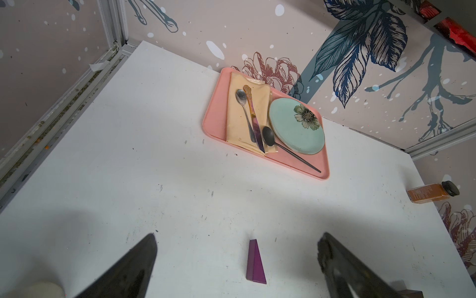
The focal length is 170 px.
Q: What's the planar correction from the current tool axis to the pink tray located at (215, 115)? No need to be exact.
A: Left: 6 cm / down: 4 cm
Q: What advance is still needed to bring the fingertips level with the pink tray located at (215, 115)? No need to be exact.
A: Approx. 36 cm
